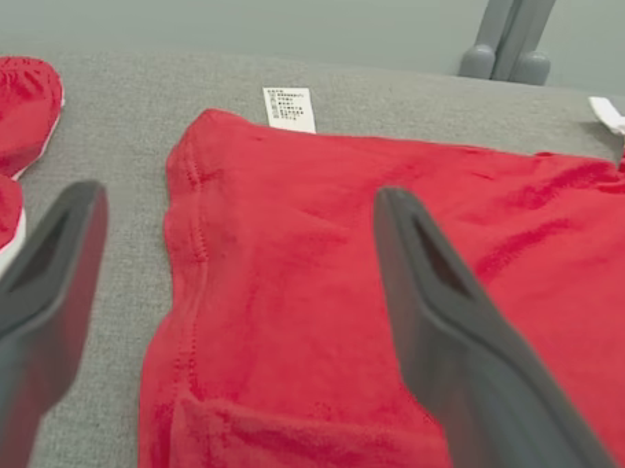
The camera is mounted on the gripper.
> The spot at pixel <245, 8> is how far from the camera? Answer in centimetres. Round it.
79
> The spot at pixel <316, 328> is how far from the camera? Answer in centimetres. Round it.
26
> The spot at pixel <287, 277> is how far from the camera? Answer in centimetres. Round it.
27
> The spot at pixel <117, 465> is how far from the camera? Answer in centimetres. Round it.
21
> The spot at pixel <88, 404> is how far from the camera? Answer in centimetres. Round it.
23
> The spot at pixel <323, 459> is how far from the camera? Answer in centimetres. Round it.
22
